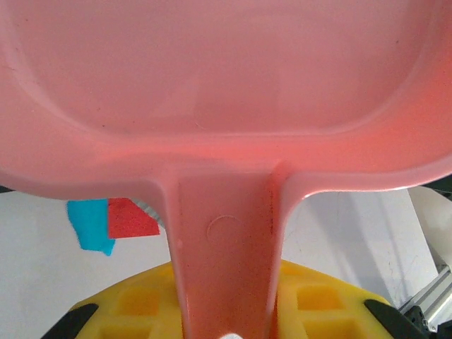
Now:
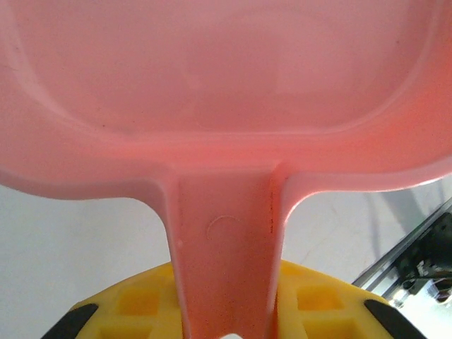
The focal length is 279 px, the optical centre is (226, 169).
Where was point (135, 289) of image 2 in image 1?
on the gripper
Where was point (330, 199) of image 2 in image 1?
hidden
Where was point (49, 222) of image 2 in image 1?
[76, 268]
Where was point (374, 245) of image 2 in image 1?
hidden
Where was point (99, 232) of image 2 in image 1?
hidden
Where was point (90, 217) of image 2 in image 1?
[111, 269]
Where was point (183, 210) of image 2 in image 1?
moved
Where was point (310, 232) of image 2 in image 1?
hidden
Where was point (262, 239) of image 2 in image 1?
moved
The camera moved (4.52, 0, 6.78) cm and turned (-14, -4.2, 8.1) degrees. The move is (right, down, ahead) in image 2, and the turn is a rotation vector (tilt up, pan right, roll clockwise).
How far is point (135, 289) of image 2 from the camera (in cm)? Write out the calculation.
Same point in image 1: it moves with the camera, so can't triangulate
Estimated depth ≈ 7.3 cm
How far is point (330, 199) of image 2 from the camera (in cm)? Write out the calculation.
Same point in image 1: hidden, so can't triangulate
Estimated depth ≈ 44.4 cm
